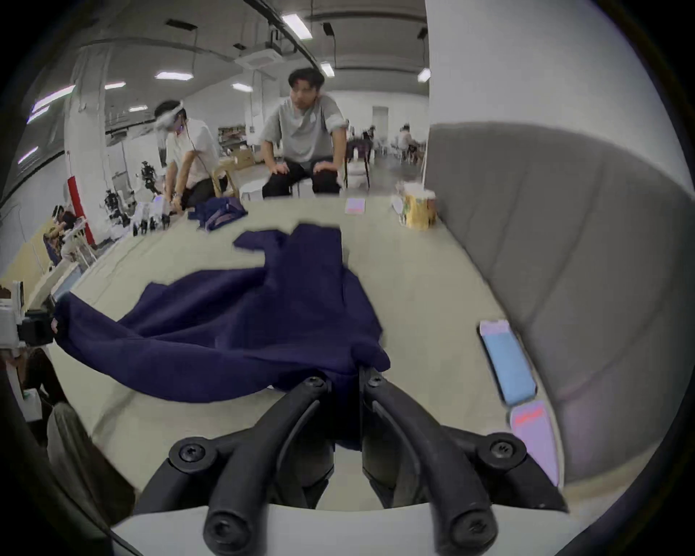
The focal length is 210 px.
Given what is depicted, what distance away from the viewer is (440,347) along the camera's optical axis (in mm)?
298

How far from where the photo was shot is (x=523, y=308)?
0.935ft

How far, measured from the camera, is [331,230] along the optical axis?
1.650 ft

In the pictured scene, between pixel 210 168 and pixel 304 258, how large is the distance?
4.299 ft

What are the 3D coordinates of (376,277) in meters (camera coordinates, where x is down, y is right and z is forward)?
(-0.004, 0.062, 0.439)

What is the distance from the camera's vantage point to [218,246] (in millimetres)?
567

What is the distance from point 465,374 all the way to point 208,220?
933mm

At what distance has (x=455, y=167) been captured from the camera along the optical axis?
528 mm

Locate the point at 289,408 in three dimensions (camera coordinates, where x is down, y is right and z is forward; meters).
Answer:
(0.051, -0.023, 0.069)

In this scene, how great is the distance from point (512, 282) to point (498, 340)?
0.123 metres

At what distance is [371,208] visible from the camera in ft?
2.570

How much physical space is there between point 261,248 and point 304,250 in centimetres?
16.8

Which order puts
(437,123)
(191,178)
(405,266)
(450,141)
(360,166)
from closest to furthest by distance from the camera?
(405,266), (450,141), (437,123), (191,178), (360,166)

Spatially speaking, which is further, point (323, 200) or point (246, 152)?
point (246, 152)

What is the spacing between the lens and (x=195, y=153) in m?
0.985

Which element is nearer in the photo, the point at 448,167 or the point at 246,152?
the point at 448,167

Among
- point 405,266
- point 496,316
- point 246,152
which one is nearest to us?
point 496,316

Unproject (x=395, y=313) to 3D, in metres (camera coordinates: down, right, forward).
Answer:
(0.062, 0.085, 0.358)

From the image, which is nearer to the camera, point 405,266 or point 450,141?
point 405,266

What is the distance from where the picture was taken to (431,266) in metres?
0.470

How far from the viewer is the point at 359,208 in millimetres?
777

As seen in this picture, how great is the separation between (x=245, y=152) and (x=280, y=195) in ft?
22.970

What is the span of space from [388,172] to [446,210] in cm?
442.0
